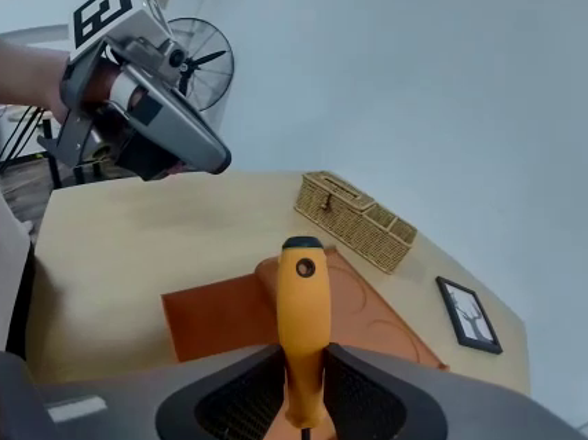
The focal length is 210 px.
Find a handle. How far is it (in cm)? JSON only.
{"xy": [302, 311], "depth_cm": 10.5}
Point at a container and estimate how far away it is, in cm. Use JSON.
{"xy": [372, 319], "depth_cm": 24.7}
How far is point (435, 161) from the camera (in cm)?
63.0
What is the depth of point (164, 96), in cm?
11.0
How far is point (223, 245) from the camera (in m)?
0.361
